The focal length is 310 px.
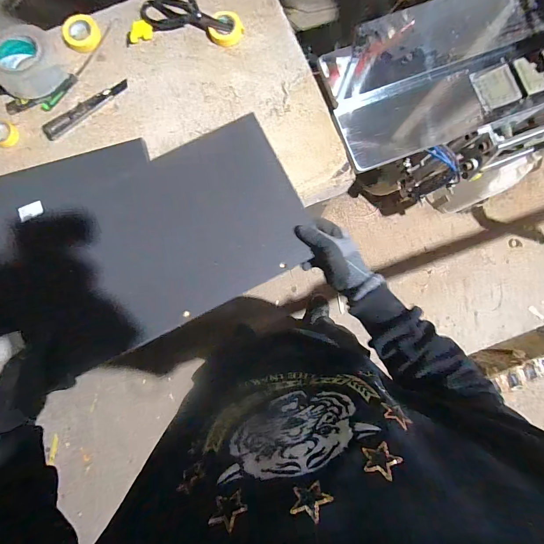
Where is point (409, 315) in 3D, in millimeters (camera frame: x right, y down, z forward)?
(214, 67, 476)

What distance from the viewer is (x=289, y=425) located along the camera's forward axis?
0.932 feet

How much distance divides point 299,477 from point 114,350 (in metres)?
0.450

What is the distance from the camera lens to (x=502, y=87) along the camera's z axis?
24.49 inches

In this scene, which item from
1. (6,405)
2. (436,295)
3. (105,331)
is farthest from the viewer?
(436,295)

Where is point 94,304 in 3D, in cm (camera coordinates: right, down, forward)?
(-31.4, 5.8, 54.2)

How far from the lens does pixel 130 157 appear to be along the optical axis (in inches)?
21.74

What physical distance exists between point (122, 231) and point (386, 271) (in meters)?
1.391

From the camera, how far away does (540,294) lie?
1633 millimetres

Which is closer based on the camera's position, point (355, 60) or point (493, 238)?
point (355, 60)

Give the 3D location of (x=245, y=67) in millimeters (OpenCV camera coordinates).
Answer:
(-53, -405, 605)

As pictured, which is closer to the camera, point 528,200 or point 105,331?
point 105,331

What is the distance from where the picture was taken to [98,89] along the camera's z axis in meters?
0.598

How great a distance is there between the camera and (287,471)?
233 mm

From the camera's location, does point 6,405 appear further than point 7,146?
No

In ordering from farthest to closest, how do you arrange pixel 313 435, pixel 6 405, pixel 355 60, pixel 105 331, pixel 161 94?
1. pixel 355 60
2. pixel 161 94
3. pixel 105 331
4. pixel 6 405
5. pixel 313 435

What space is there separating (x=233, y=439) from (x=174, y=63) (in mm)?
674

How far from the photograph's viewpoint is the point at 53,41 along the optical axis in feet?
1.918

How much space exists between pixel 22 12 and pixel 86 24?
154.1 cm

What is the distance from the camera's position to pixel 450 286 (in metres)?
1.628

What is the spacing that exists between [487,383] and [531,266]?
1.653 meters

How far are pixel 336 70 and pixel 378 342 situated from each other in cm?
86.8

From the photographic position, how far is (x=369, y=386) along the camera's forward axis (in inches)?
11.95
